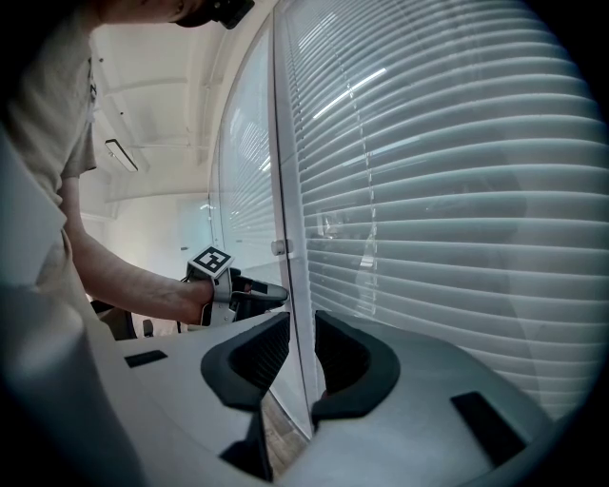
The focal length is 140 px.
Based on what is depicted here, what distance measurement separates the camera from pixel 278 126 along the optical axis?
0.27m

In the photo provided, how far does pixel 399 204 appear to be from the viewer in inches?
5.69

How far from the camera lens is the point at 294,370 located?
35.5 centimetres

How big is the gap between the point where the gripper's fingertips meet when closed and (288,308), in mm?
217

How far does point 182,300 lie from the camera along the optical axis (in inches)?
7.27

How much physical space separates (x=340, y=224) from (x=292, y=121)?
257mm

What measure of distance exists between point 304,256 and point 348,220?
12.4 centimetres

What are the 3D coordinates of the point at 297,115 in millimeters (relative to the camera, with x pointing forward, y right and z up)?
(253, -14, 271)

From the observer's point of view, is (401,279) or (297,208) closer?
(401,279)

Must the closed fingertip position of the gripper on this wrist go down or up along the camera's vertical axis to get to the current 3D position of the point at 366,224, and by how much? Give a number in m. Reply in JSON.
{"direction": "up", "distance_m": 0.075}

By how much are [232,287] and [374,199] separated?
26.9cm

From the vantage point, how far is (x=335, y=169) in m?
0.21

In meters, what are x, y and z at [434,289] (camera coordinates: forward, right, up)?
(0.119, 0.142, -0.053)

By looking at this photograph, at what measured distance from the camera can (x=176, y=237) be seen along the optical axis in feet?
10.83

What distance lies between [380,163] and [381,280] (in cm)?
15.0

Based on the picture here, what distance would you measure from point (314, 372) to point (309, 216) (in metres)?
0.40

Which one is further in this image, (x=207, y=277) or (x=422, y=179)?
(x=207, y=277)

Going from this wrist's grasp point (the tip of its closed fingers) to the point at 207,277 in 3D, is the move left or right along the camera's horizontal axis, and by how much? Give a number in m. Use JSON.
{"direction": "left", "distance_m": 0.157}

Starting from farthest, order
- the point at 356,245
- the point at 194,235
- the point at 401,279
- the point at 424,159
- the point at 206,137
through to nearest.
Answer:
the point at 194,235
the point at 206,137
the point at 356,245
the point at 401,279
the point at 424,159

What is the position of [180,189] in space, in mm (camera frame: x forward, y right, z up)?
(3368, -3680, 1515)

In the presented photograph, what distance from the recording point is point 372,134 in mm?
150

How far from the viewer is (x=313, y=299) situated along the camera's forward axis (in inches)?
11.63

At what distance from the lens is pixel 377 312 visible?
18.0cm

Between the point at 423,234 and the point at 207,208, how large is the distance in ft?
16.10

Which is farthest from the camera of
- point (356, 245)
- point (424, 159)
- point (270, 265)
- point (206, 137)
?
point (206, 137)

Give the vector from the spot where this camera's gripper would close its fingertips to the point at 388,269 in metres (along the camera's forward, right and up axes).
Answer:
(0.058, 0.114, 0.016)

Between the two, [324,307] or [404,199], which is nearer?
[404,199]
